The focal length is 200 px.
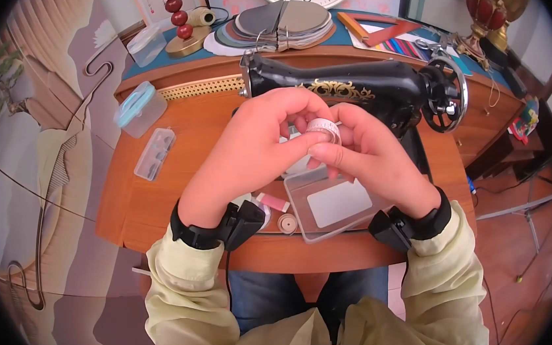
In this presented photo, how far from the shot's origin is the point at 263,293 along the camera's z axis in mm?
435

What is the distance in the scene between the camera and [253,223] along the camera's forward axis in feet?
0.68

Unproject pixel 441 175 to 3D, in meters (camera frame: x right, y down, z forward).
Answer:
(0.352, 0.008, 0.324)

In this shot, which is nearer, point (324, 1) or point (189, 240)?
point (189, 240)

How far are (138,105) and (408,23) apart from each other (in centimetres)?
87.6

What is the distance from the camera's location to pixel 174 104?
0.49 meters

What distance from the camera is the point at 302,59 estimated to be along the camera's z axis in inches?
15.15

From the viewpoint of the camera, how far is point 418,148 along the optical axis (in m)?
0.37

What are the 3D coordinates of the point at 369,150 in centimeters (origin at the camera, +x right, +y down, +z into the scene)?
(8.6, -2.0, 17.1)

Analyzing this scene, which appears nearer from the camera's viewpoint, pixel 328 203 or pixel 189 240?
pixel 189 240

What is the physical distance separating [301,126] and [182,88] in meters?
0.44

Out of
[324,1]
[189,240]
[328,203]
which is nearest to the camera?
[189,240]

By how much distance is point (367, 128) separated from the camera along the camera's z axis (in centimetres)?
16.8

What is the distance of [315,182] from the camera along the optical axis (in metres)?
0.36

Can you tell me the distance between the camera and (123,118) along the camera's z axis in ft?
1.33

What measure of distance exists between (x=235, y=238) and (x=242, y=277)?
0.30m

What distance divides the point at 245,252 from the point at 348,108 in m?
0.27

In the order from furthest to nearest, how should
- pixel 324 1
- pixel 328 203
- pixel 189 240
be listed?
pixel 324 1 > pixel 328 203 > pixel 189 240

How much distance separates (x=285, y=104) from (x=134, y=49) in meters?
0.59

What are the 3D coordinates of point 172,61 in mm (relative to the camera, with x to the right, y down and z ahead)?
(-294, -310, 453)

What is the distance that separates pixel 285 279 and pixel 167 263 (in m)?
0.38

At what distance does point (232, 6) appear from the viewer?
1.595 feet
